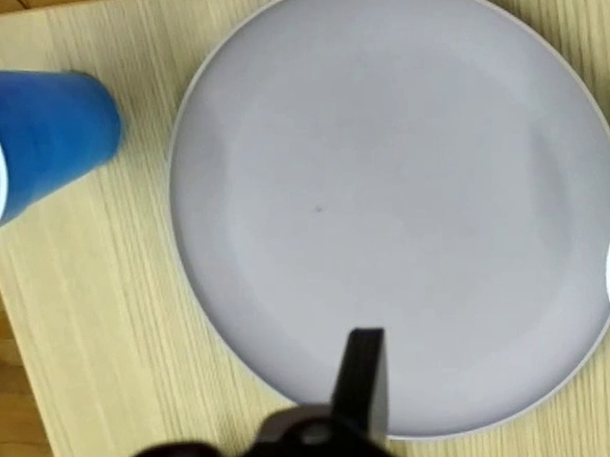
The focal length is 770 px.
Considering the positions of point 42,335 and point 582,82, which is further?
point 42,335

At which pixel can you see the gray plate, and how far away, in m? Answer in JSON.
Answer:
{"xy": [399, 203], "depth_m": 0.427}

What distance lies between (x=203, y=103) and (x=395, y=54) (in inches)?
4.48

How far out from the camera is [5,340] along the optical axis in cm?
170.8

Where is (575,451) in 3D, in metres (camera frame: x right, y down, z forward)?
(0.158, 0.132, 0.426)

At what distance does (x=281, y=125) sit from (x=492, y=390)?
19.4 centimetres

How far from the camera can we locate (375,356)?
0.462ft

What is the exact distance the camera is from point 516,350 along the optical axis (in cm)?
41.9

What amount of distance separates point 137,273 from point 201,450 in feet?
1.35

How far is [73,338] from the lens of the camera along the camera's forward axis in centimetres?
55.2

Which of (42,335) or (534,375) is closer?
(534,375)

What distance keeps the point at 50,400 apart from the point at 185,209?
20.1 cm

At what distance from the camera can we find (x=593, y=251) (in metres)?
0.39

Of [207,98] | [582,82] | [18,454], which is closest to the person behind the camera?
[582,82]

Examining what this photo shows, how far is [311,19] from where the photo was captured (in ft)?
1.36

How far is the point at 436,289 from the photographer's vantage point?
1.416 feet

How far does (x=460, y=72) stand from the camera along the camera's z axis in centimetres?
39.3

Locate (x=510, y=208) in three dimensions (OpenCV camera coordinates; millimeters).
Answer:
(110, -11, 401)

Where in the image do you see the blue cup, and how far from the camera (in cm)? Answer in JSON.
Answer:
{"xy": [50, 131], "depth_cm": 41.6}
